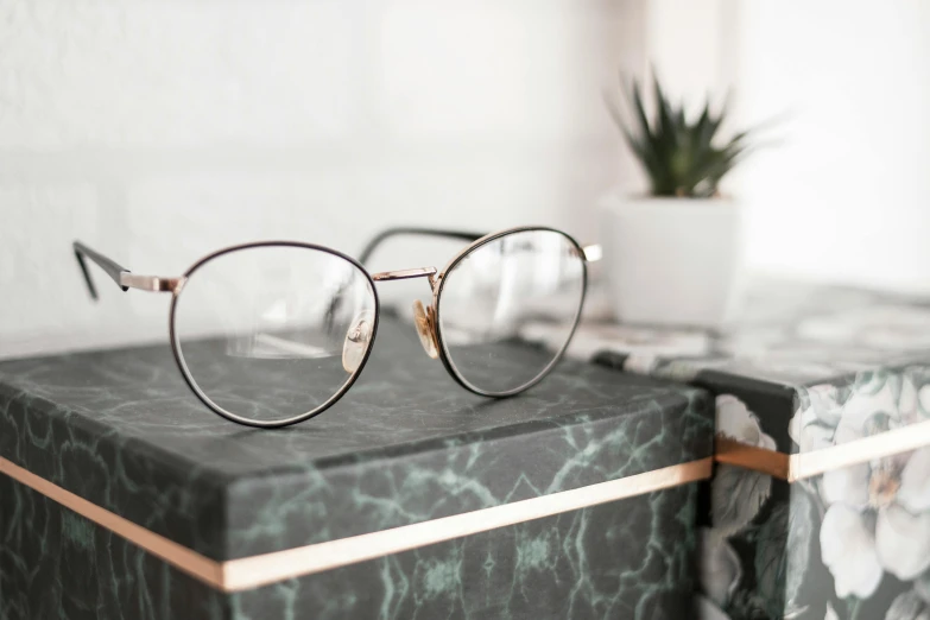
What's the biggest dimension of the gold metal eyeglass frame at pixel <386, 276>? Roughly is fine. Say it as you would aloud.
One hundred twenty-six millimetres.
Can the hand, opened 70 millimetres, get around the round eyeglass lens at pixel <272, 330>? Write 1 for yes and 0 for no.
1
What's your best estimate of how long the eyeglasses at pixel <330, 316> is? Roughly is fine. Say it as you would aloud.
One hundred twenty-nine millimetres.
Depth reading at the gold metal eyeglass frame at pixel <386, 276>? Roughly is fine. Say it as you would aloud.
Three hundred eighty-four millimetres.
